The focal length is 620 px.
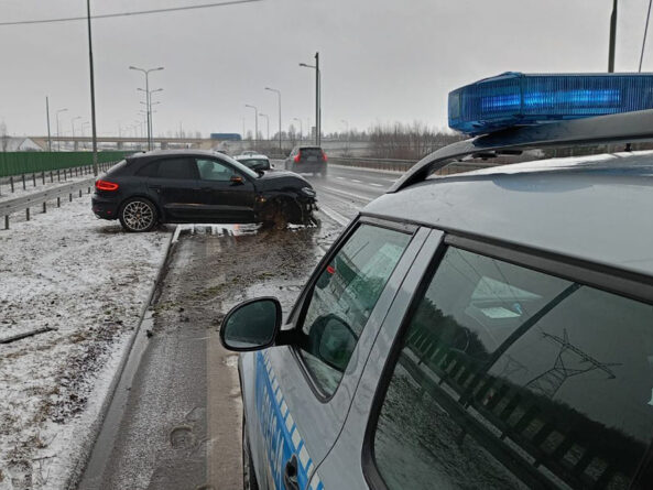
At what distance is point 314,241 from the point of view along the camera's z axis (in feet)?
37.7

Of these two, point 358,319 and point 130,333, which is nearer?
point 358,319

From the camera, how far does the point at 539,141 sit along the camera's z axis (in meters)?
1.44

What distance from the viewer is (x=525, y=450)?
3.25ft

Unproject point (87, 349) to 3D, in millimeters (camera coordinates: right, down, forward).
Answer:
(-2118, 929, 5628)

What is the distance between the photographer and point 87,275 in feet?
28.4

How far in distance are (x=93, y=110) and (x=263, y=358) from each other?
3269 cm

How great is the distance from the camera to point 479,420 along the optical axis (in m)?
1.13

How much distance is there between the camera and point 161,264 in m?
9.59

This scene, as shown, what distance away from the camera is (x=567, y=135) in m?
1.38

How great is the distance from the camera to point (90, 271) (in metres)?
8.94

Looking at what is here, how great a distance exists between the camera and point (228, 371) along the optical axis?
522 cm

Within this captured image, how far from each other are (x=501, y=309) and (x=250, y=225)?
13325 mm

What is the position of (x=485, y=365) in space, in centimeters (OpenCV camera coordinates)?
(30, 23, 118)

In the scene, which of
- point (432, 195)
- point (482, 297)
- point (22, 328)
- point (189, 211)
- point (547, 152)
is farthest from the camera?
point (189, 211)

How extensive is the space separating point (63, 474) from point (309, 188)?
33.7ft

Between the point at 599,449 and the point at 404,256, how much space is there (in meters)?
0.75

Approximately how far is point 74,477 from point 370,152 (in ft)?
227

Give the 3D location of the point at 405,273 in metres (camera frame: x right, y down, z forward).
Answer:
(0.19, 0.07, 1.47)

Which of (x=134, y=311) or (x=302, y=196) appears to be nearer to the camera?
(x=134, y=311)

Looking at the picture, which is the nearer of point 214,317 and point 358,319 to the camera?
point 358,319

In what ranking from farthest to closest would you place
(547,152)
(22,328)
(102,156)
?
(102,156)
(22,328)
(547,152)

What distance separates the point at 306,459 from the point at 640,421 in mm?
957
